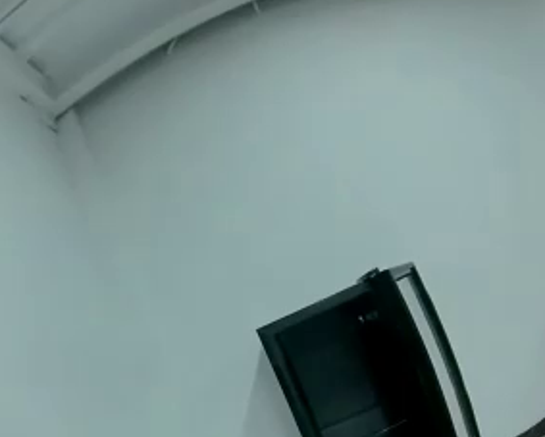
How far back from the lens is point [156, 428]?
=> The estimated depth of point [156, 428] from the camera is 0.938 m.
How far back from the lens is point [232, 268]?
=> The estimated depth of point [232, 268] from the camera is 1.222 m.
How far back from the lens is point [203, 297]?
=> The estimated depth of point [203, 297] from the camera is 1.183 m.
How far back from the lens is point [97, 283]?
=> The estimated depth of point [97, 283] from the camera is 1.160 m.
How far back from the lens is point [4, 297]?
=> The estimated depth of point [4, 297] from the camera is 0.631 m.
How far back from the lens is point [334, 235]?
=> The estimated depth of point [334, 235] from the camera is 1.248 m.
